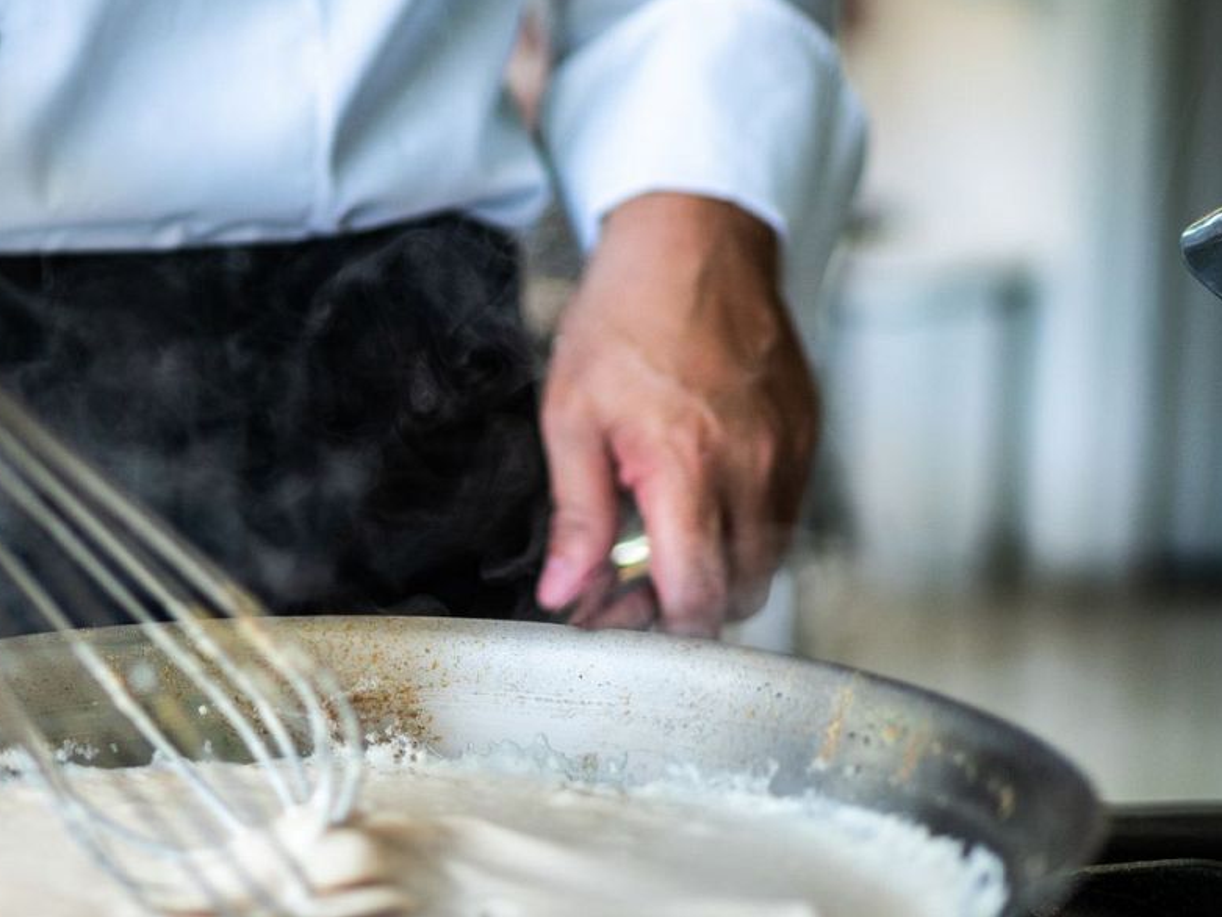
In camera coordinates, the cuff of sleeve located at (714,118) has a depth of 101 centimetres.
